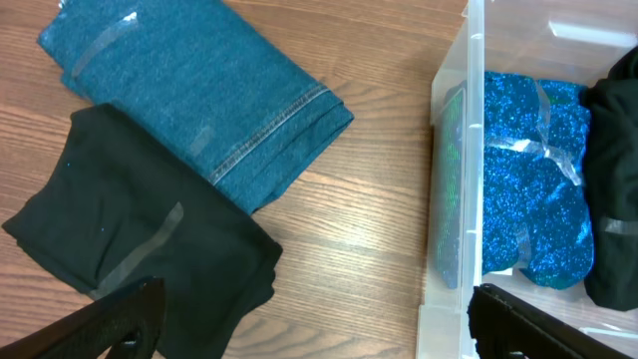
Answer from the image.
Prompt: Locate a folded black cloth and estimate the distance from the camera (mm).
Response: <130, 229>, 297mm

